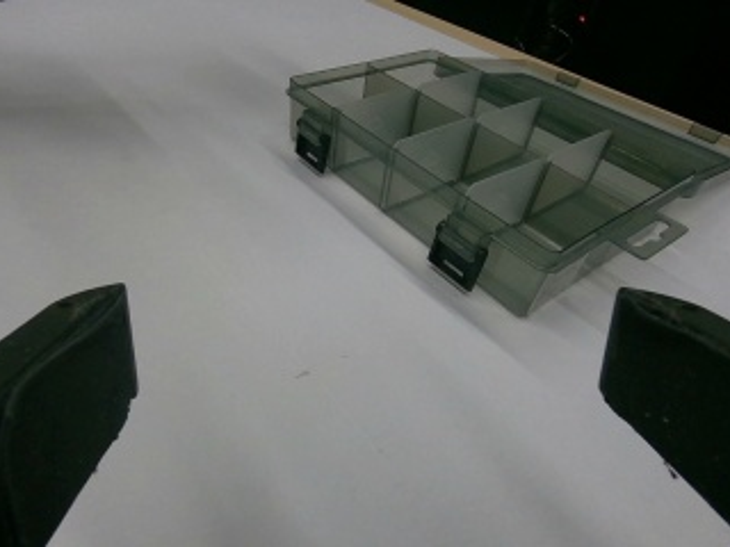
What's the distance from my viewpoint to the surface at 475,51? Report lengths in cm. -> 49.9 cm
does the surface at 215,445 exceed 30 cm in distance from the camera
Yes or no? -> No
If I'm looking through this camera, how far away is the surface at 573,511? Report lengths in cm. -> 16.9 cm
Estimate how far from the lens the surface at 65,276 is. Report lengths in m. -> 0.213 m
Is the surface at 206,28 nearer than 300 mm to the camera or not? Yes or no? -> No
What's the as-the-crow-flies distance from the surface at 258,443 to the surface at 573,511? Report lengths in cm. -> 10.7 cm
